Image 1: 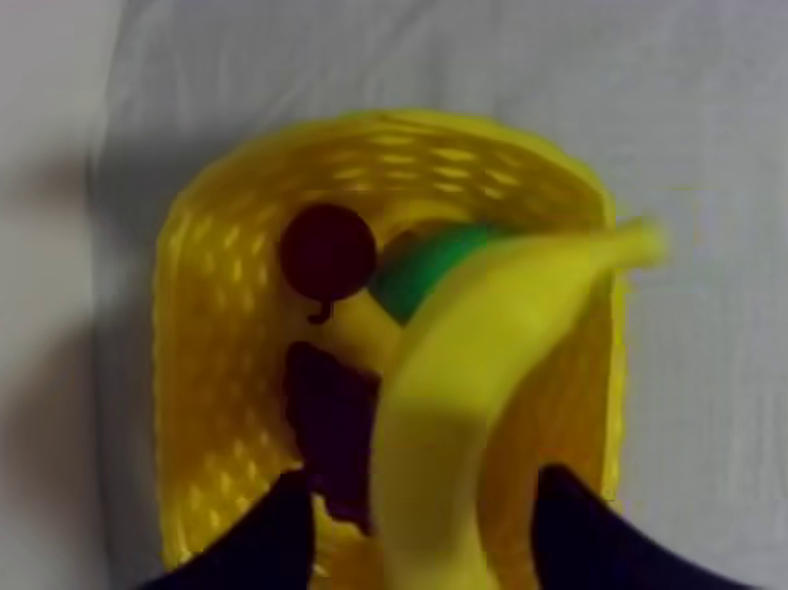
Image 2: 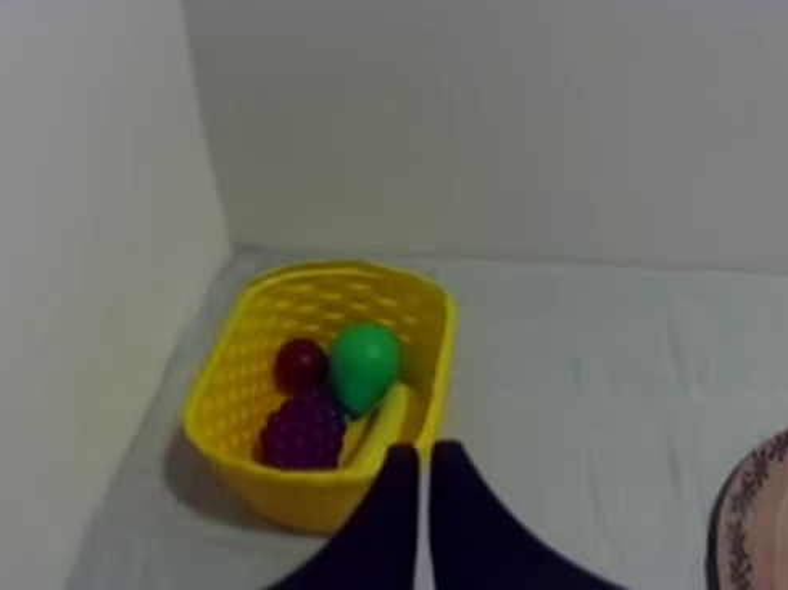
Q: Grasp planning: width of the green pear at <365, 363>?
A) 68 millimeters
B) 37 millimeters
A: A) 68 millimeters
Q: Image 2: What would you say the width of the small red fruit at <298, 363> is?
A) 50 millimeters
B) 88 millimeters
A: A) 50 millimeters
